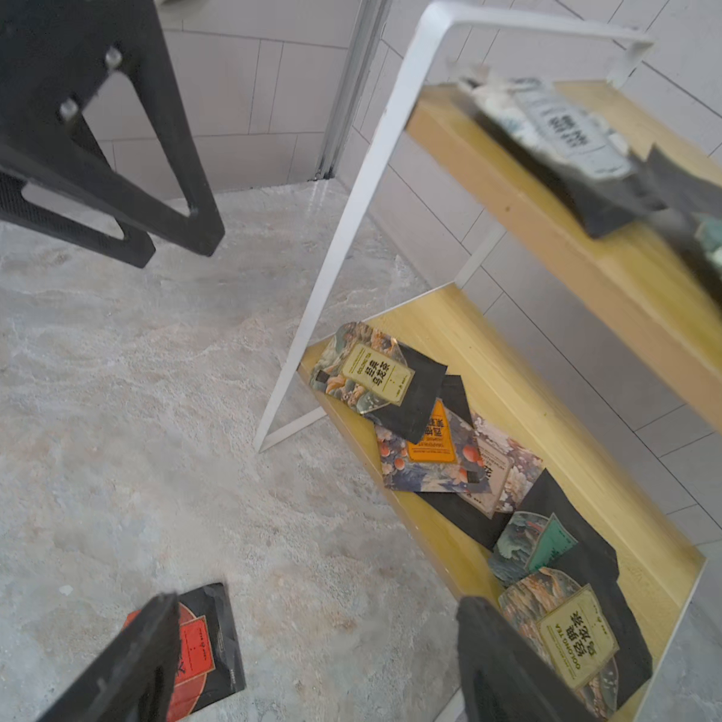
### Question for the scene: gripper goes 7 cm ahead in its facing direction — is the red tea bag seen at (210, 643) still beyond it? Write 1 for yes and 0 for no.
1

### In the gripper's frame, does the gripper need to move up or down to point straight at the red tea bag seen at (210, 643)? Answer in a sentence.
In the end effector's frame, pointing straight at the red tea bag seen at (210, 643) requires the gripper to move down.

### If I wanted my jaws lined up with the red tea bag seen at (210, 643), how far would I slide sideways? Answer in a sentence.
The side offset from the fingertips to the red tea bag seen at (210, 643) works out to 8.8 cm to the left.

